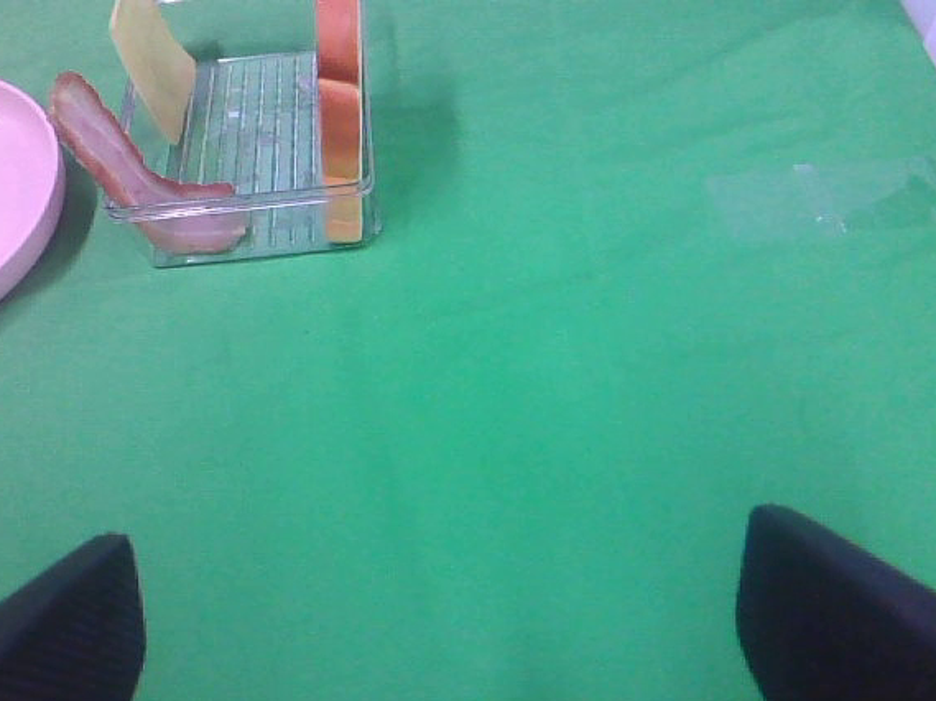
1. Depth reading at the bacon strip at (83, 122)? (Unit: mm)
The depth of the bacon strip at (83, 122) is 385 mm.
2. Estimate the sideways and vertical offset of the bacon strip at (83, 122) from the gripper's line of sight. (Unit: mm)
Aligning the claw with the bacon strip at (83, 122) in the gripper frame takes 152 mm to the left and 40 mm up.
